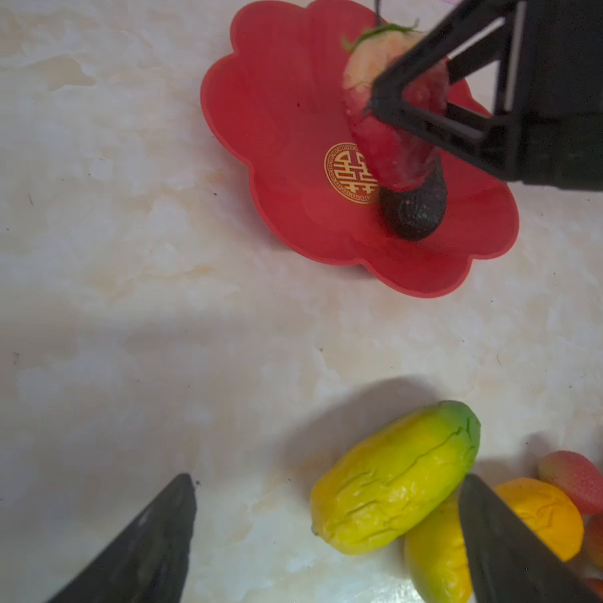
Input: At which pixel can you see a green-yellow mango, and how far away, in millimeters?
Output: (397,480), 170 millimeters
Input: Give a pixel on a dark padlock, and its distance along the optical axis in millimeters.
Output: The camera can't see the dark padlock from here.
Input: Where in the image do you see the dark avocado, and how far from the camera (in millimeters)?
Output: (412,214), 242 millimeters
